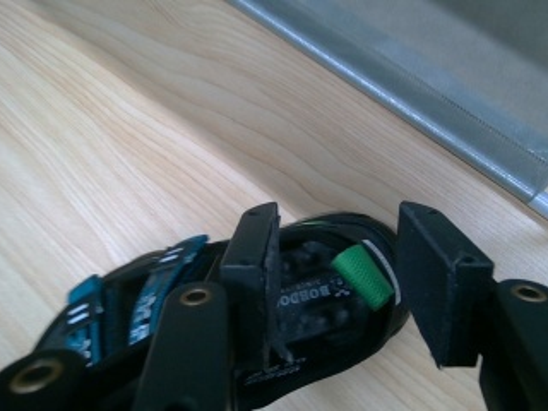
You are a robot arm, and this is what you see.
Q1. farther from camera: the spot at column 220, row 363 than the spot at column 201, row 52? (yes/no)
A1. no

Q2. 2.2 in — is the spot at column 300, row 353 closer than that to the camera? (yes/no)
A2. no

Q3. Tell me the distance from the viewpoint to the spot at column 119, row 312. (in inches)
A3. 5.9 in from the camera.

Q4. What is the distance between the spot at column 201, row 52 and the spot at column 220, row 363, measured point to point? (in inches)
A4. Estimated: 9.2 in.

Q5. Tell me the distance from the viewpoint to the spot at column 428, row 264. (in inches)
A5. It's roughly 3.1 in from the lens.

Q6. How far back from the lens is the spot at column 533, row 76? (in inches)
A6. Depth: 8.4 in.

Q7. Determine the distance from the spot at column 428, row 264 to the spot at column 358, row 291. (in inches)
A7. I'd say 1.3 in.

